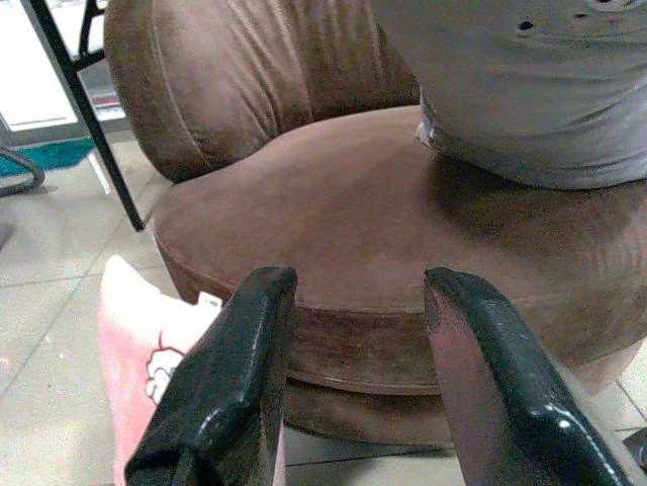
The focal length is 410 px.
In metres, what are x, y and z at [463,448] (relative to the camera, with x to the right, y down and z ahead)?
(0.026, 0.039, 0.079)

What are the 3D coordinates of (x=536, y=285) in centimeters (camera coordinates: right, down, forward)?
(19.1, 3.6, 37.3)

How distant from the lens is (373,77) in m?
0.74

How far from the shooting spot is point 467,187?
1.468ft

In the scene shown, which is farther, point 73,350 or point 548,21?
point 73,350

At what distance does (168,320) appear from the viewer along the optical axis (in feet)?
1.32

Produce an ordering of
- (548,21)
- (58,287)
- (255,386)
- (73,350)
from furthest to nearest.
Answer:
(58,287) > (73,350) > (548,21) > (255,386)

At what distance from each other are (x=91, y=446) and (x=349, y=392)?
0.48 meters

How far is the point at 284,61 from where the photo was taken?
69.4 centimetres

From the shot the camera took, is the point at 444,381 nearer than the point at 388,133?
Yes

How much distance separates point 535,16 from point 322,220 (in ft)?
0.85

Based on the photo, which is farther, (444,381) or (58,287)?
(58,287)

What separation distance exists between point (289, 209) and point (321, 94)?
0.37 m

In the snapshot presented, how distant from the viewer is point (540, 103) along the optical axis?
0.34m

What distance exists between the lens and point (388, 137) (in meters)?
0.58

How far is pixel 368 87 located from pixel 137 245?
0.79 m

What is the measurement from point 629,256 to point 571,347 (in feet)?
0.36

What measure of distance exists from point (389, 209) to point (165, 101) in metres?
0.34

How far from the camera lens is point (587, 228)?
1.303 feet

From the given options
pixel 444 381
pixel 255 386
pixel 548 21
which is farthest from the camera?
pixel 548 21

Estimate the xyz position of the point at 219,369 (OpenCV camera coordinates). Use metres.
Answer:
(-0.016, 0.019, 0.062)

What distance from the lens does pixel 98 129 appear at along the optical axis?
1052mm

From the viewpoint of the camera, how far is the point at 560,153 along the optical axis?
39.8 cm
